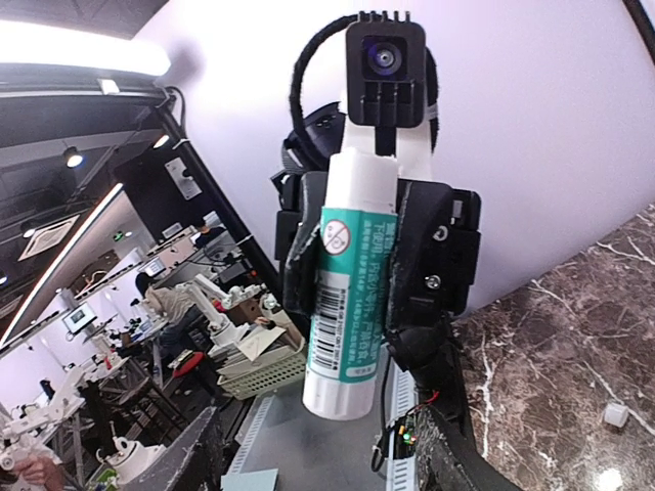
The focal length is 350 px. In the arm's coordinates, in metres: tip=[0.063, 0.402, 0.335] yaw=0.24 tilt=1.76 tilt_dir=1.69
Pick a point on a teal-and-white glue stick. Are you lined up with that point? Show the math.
Teal-and-white glue stick: pixel (358, 219)
Where the gripper would land if lowered vertically: below the picture
Offset right in the picture ≈ 0.040 m
Offset up in the picture ≈ 0.017 m
Picture right, in the arm's axes = (cos(yaw), sin(yaw)) = (cos(0.24), sin(0.24)) = (0.971, 0.238)
Picture up, in the arm's axes = (-sin(yaw), cos(yaw)) = (-0.238, 0.971)
Move = offset right × picture right + offset up × picture up = 0.040 × (0.971, 0.238) + 0.017 × (-0.238, 0.971) = (0.035, 0.026) m
Target = tip + move = (0.063, 0.402) + (0.035, 0.026) = (0.098, 0.428) m
Length of the move = √(0.035² + 0.026²) = 0.044 m
Lined up (within 0.02 m)? 0.044 ≥ 0.02, so no
